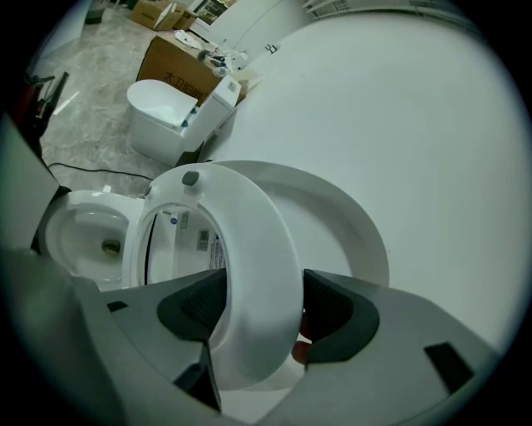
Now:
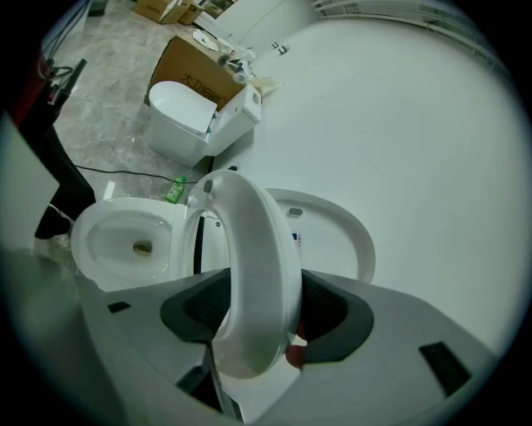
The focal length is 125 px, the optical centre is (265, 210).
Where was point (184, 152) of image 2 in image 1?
[166, 150]
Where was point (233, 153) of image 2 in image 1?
[214, 147]
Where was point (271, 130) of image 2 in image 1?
[249, 117]
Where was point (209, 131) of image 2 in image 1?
[185, 125]
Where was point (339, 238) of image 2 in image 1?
[317, 236]
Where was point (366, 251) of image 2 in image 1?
[369, 262]
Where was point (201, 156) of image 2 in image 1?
[181, 152]
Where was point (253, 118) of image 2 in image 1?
[226, 104]
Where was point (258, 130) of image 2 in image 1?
[237, 120]
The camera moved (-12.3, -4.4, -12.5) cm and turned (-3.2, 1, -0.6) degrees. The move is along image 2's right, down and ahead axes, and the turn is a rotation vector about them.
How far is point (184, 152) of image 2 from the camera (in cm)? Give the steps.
Match in image 1: (166, 150)
Lens distortion: too large to triangulate
Depth by eye ~ 75.1 cm
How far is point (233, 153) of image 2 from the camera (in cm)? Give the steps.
Match in image 1: (214, 147)
Lens distortion: too large to triangulate
Depth by eye ~ 85.4 cm
